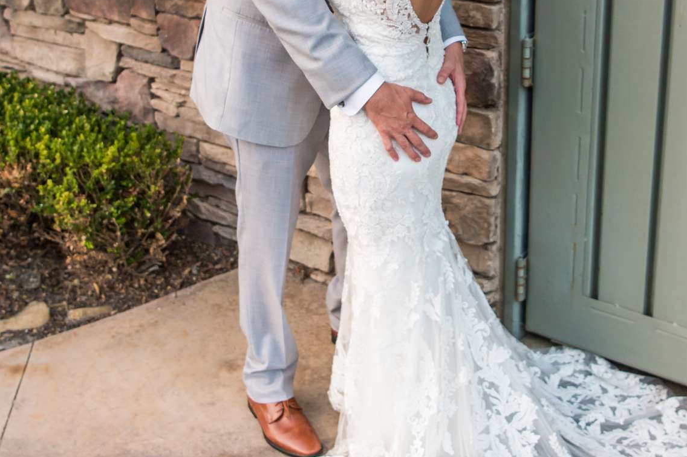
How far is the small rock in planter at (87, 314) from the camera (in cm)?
367.8
